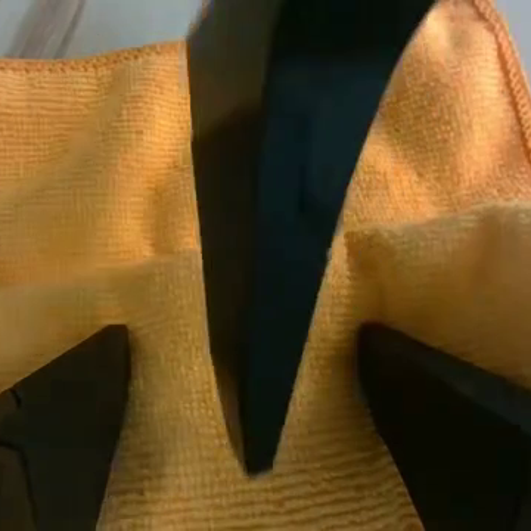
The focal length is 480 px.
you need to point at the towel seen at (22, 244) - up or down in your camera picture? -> Up.
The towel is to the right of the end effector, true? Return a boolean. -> False
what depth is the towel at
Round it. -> 0.13m.
